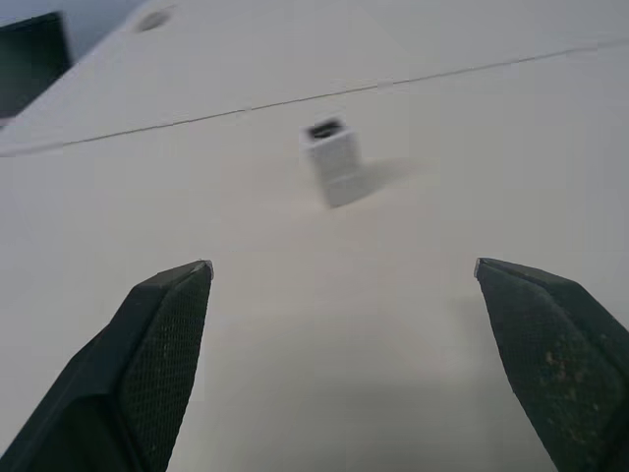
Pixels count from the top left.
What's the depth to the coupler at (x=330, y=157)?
That's 176 mm.

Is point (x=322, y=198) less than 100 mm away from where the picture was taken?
No.

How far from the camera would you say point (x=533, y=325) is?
Roughly 76 mm from the viewpoint.

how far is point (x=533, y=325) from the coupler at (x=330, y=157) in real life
That's roughly 119 mm.

